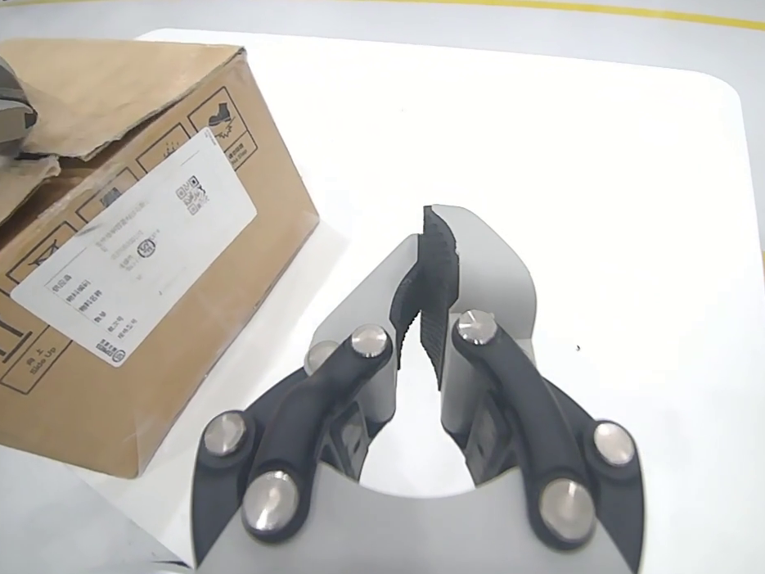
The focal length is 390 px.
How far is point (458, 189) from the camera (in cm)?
37.5
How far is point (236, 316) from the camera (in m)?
0.284
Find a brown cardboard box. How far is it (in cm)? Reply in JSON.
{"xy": [128, 202], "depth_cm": 19.1}
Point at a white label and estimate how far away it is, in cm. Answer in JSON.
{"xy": [105, 289], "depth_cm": 18.9}
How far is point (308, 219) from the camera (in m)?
0.339
